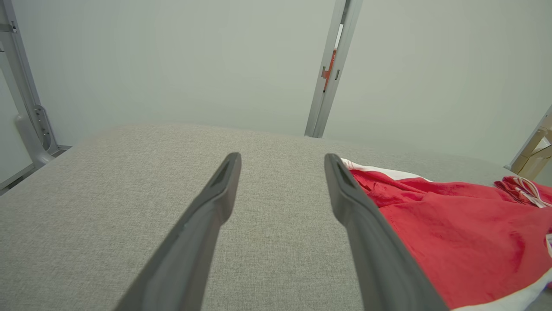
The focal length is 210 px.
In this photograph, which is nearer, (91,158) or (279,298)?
(279,298)

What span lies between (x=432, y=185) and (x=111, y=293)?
43.2 cm

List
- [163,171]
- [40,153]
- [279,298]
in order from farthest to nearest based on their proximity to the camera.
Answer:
1. [40,153]
2. [163,171]
3. [279,298]

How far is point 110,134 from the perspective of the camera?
0.392m

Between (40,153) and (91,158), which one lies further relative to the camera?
(40,153)

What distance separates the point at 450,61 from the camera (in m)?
0.722

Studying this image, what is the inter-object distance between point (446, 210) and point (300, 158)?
0.226 metres

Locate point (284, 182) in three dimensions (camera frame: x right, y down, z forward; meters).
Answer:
(0.014, 0.051, 0.321)

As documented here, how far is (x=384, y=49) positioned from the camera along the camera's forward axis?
0.695 m

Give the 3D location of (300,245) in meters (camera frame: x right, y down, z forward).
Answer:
(0.028, 0.107, 0.233)

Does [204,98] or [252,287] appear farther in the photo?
[204,98]

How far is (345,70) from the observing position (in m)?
0.724

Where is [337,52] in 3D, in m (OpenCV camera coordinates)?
(0.207, -0.321, 0.697)

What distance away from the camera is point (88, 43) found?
0.644m

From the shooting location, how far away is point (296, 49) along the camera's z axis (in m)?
0.687

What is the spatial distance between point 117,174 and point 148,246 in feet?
0.455

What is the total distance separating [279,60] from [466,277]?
679 millimetres

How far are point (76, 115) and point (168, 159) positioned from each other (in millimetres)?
719

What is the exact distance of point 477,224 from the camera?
0.269 metres

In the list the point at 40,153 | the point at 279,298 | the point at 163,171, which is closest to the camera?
the point at 279,298

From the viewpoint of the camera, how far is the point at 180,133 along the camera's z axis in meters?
0.420

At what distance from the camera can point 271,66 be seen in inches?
27.89

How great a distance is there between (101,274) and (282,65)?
68.2 centimetres
